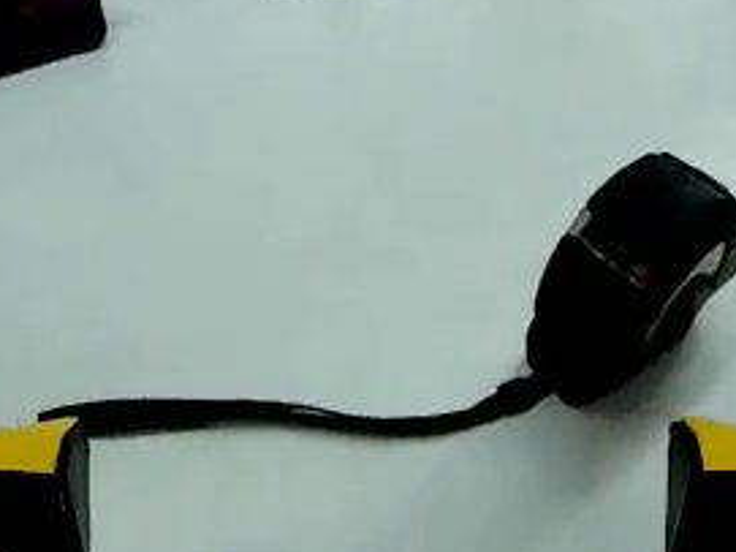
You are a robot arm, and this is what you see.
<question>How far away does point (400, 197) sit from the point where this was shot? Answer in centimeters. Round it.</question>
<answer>About 30 cm from the camera.</answer>
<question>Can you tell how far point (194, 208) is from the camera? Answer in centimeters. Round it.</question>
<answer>29 cm, roughly.</answer>
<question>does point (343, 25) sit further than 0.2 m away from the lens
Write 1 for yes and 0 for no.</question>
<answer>1</answer>
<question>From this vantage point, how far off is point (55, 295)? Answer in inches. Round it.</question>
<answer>It's about 9 in away.</answer>
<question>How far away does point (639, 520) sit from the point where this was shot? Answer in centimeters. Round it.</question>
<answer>It's 18 cm away.</answer>
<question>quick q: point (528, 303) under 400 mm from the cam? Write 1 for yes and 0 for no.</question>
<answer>1</answer>
